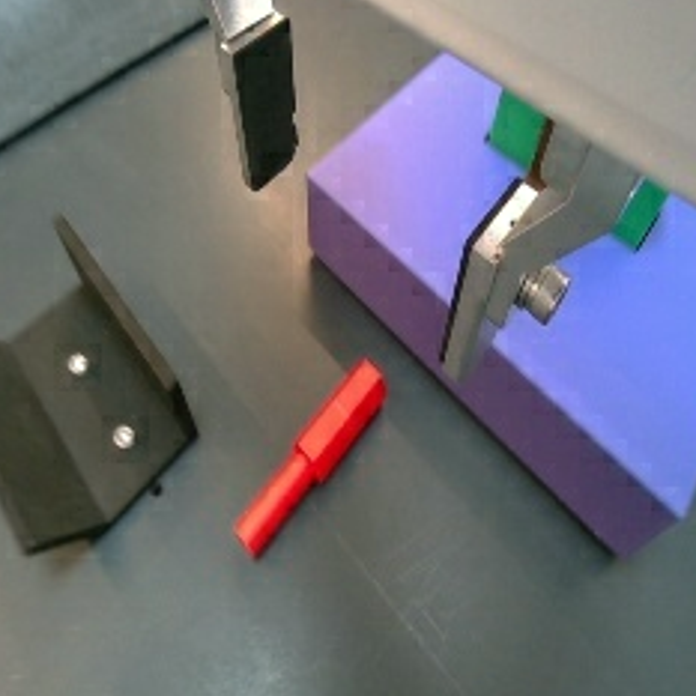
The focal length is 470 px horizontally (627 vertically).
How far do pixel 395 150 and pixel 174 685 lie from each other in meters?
0.251

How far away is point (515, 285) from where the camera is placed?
0.111 m

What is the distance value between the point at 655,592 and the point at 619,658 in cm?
3.4

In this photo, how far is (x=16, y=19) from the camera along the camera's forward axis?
1.179 ft

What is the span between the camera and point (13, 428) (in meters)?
0.235

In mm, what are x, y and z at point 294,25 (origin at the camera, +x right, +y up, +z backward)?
(-53, 236, -449)

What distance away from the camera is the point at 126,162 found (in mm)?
359

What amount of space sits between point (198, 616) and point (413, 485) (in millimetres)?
121

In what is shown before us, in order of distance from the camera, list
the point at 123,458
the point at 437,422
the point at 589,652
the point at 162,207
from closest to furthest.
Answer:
the point at 589,652, the point at 123,458, the point at 437,422, the point at 162,207

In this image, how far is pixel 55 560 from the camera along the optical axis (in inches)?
9.15

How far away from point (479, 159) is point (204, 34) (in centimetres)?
29.7

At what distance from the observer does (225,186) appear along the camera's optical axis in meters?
0.352

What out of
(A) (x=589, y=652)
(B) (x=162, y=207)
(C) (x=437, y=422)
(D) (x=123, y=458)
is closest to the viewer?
(A) (x=589, y=652)

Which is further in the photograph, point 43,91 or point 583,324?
point 43,91

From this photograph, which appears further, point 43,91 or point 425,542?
point 43,91

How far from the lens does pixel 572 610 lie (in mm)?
234

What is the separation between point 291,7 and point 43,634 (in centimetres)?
44.5

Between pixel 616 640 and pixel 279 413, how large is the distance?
193 millimetres

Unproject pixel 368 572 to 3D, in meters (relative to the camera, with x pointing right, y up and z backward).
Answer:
(0.011, -0.086, -0.238)

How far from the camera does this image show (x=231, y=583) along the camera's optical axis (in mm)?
232

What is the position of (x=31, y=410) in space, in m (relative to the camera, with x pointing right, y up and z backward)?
(-0.176, -0.026, -0.252)

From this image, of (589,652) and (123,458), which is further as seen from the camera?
(123,458)

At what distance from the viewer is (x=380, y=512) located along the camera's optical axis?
251mm
